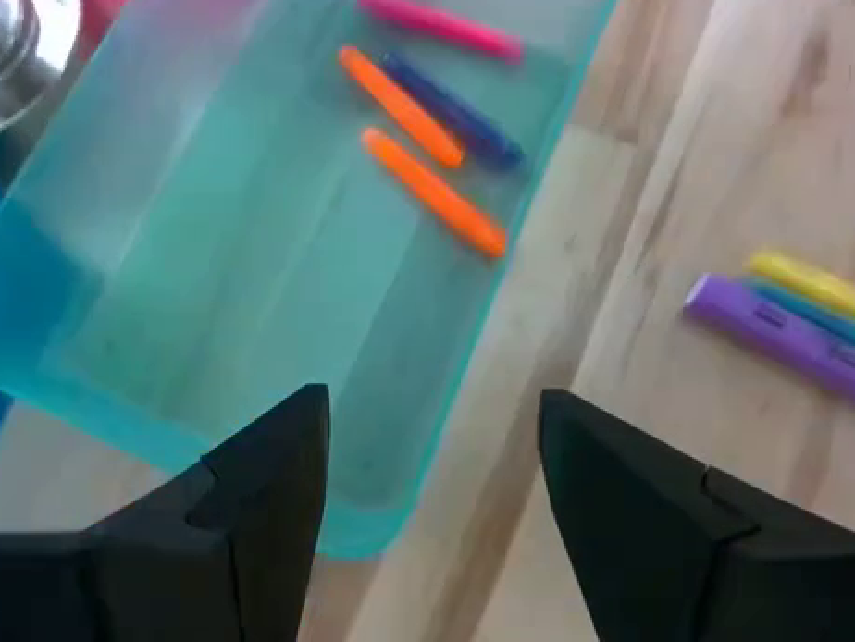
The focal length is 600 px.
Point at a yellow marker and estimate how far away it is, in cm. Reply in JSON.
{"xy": [813, 282], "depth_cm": 24.0}
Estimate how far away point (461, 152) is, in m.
0.273
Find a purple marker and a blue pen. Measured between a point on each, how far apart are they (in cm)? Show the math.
Purple marker: at (726, 306), depth ~ 23.6 cm
Blue pen: at (487, 143), depth ~ 27.4 cm
Offset across the image ~ 11.6 cm
Depth offset = 27.4 - 23.6 = 3.8 cm
Distance = sqrt(offset across the image**2 + depth offset**2) = sqrt(11.6**2 + 3.8**2) = 12.2 cm
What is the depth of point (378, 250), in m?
0.273
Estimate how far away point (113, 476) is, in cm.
25.8
